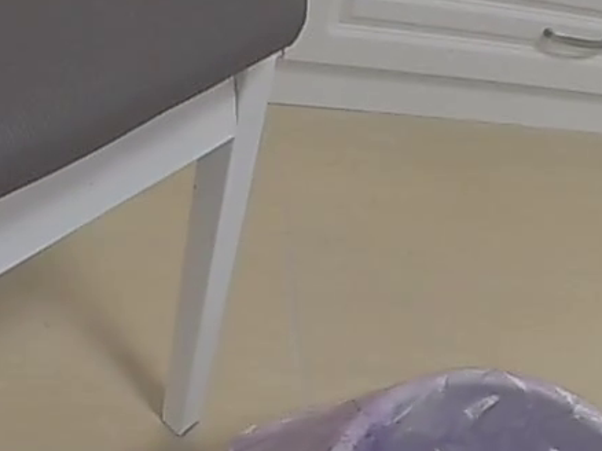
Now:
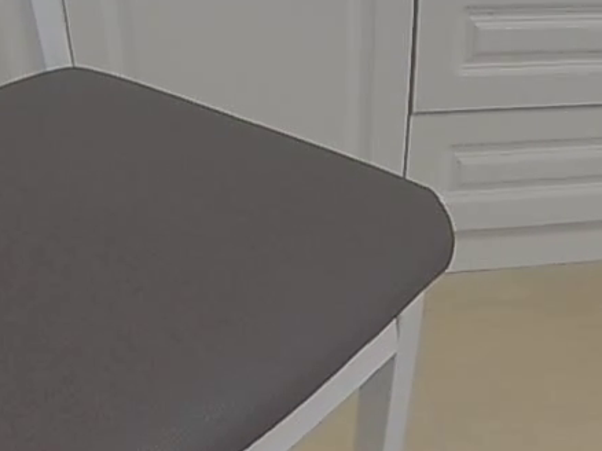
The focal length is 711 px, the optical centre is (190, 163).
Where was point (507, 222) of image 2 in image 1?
[391, 64]
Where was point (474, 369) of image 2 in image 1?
[336, 204]
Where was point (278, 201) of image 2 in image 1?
out of view
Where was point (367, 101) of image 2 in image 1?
out of view
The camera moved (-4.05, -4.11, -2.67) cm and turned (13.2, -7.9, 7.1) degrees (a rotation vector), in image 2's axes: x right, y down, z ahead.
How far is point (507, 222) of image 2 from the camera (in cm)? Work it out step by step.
Same point in image 1: (391, 64)
Lens distortion: too large to triangulate
Estimated depth: about 92.7 cm
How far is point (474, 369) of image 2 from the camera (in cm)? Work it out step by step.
Same point in image 1: (336, 204)
Lens distortion: too large to triangulate
Estimated depth: about 81.7 cm
